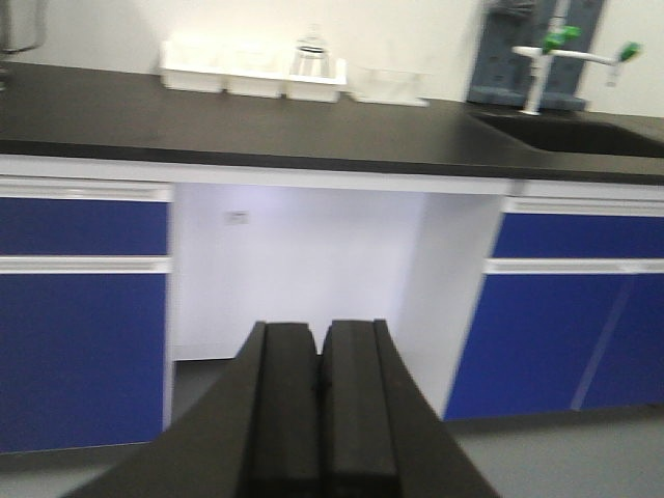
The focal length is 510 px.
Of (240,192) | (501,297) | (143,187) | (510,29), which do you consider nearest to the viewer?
(143,187)

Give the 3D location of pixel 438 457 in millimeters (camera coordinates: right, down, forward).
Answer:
(17, 33, 73)

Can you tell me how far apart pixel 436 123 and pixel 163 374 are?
86.1cm

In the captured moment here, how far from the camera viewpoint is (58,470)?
44.40 inches

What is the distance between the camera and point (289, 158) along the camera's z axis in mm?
896

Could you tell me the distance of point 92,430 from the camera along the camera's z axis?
1.071m

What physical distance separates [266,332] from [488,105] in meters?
1.693

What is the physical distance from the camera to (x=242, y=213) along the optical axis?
1317 mm

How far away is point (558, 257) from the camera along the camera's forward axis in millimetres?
1139

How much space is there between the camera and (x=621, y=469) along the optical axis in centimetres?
130.3

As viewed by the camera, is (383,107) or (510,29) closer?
(383,107)

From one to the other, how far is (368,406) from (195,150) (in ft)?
2.684

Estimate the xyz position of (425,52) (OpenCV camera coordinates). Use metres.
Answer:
(0.335, -0.544, 1.617)

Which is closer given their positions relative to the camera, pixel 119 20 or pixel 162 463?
pixel 162 463

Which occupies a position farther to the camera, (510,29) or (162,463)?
(510,29)

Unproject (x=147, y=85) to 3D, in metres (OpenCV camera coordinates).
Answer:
(-0.433, -0.356, 1.309)

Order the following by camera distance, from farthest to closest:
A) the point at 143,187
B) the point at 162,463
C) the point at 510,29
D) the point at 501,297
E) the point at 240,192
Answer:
1. the point at 510,29
2. the point at 240,192
3. the point at 501,297
4. the point at 143,187
5. the point at 162,463

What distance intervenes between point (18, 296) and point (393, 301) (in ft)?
3.212

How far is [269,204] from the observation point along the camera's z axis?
132.4 centimetres

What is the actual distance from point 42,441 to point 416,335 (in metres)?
0.928

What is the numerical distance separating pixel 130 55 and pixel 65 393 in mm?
912

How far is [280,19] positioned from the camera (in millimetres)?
1486

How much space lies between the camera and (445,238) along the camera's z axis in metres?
1.285
